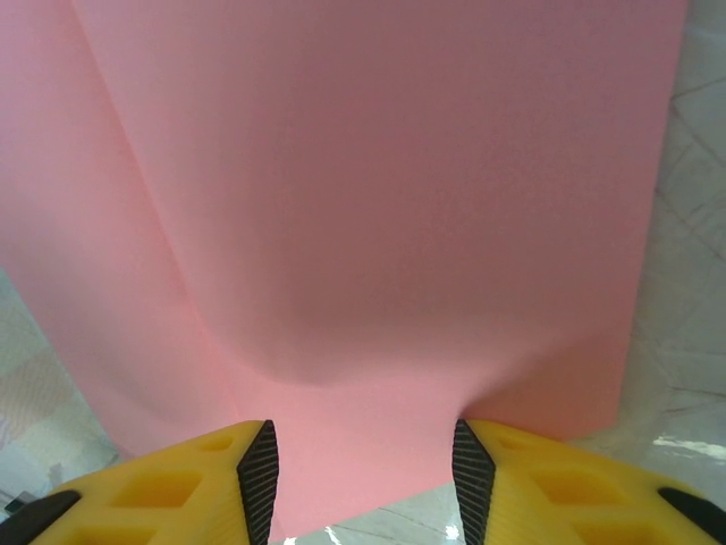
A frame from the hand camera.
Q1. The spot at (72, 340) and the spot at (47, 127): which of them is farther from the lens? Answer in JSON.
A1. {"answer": "spot at (72, 340)"}

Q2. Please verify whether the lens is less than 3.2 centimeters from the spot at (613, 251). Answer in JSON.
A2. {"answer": false}

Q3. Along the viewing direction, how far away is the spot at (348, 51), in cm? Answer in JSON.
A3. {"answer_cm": 6.4}

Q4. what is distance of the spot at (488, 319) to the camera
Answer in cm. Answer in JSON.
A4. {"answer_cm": 7.6}

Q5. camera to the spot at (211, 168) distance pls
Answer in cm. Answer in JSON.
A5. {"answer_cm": 8.7}

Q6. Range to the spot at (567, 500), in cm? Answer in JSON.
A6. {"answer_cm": 7.0}

